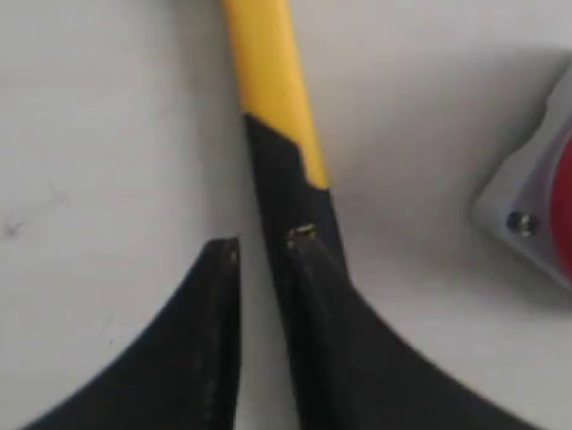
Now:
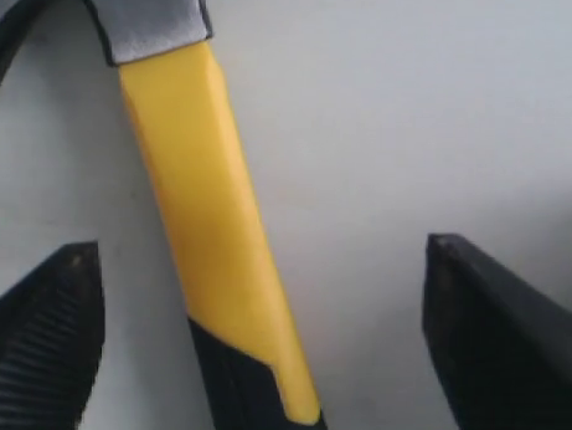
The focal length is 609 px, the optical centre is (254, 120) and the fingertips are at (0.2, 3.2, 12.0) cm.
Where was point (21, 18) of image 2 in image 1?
out of view
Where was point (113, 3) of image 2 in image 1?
out of view
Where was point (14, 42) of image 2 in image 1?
out of view
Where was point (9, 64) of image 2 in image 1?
out of view
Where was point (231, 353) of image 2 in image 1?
[271, 133]
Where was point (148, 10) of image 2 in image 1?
out of view
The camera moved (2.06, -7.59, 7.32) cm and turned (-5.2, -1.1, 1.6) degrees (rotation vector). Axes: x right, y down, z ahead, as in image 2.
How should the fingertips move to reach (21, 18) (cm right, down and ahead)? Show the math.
Match in image 1: out of view, so can't triangulate
Estimated depth ≈ 14.7 cm
Right of the camera = (x - centre x) * depth / focal length = (21 - 254) * 14.7 / 609 = -5.6 cm
Down from the camera = (y - centre y) * depth / focal length = (18 - 120) * 14.7 / 609 = -2.5 cm
Offset = (right, down, depth) - fingertips = (-5.6, -2.5, 14.7) - (0.2, 3.2, 12.0) = (-5.8, -5.7, 2.7) cm
Would the fingertips close on that exact spot? no
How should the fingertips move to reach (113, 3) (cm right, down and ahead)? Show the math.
Match in image 1: out of view, so can't triangulate
Estimated depth ≈ 14.2 cm
Right of the camera = (x - centre x) * depth / focal length = (113 - 254) * 14.2 / 609 = -3.3 cm
Down from the camera = (y - centre y) * depth / focal length = (3 - 120) * 14.2 / 609 = -2.7 cm
Offset = (right, down, depth) - fingertips = (-3.3, -2.7, 14.2) - (0.2, 3.2, 12.0) = (-3.5, -5.9, 2.2) cm
Would the fingertips close on that exact spot? no
